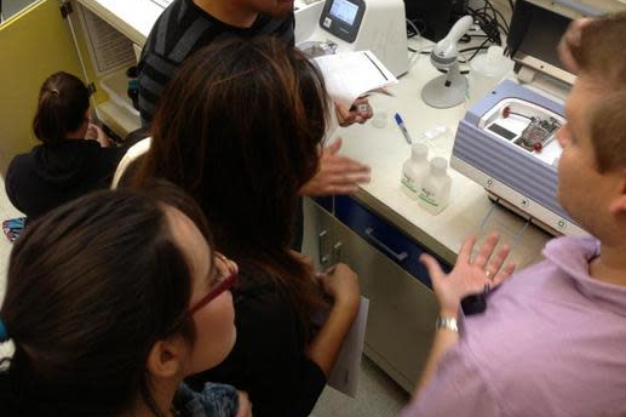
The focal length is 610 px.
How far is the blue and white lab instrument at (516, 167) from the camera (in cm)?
120.3
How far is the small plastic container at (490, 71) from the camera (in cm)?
171.5
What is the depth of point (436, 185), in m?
1.292
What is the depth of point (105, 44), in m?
2.420
